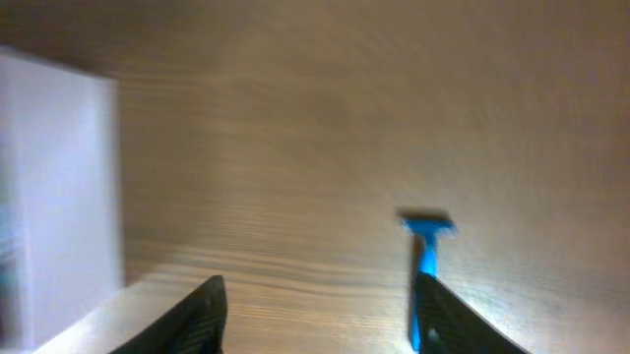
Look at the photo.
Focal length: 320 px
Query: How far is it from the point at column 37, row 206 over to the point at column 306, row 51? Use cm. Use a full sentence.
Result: The segment joining the point at column 37, row 206 and the point at column 306, row 51 has a length of 21.7 centimeters.
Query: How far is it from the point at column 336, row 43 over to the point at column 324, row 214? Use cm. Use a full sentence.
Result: The segment joining the point at column 336, row 43 and the point at column 324, row 214 has a length of 13.9 centimeters.
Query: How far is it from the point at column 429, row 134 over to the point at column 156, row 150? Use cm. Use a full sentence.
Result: The segment joining the point at column 429, row 134 and the point at column 156, row 150 has a length of 22.9 centimeters.
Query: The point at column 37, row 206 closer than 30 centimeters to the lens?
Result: Yes
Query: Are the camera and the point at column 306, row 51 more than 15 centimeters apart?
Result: Yes
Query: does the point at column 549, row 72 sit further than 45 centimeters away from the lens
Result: No
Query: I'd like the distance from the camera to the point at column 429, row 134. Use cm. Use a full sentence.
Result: The estimated depth of the point at column 429, row 134 from the camera is 25.4 centimeters.
